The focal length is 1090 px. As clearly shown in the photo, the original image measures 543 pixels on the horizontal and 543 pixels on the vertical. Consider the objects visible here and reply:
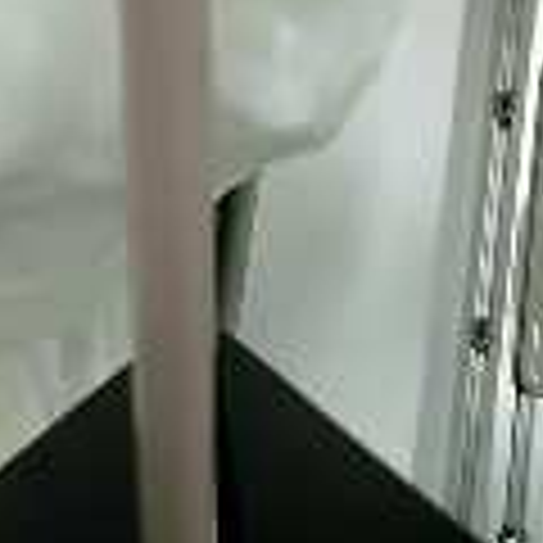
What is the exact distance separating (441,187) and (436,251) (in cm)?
1.9

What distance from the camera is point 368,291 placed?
1.009 ft

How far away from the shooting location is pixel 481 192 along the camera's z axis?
1.070 feet

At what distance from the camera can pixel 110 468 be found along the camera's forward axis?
0.260 feet

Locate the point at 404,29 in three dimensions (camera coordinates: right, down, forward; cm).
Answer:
(3.9, -7.1, 31.9)

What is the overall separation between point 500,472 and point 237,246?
0.098 meters

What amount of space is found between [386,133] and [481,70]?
4.0 centimetres

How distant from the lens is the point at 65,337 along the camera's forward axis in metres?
0.249

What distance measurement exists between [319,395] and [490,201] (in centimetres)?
8.0

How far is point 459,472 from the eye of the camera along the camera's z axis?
0.312 meters

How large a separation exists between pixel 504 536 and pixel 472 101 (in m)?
0.125

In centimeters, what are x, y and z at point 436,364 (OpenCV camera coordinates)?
(4.6, 2.6, 31.6)

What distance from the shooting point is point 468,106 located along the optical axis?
32.7cm

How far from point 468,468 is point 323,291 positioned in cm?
6.5

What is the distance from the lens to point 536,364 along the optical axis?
0.313m

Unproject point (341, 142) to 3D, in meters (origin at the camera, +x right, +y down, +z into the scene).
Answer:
(0.020, -0.036, 0.307)

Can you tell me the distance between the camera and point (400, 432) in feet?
1.012

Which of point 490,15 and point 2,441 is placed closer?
point 2,441

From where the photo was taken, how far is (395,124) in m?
0.316
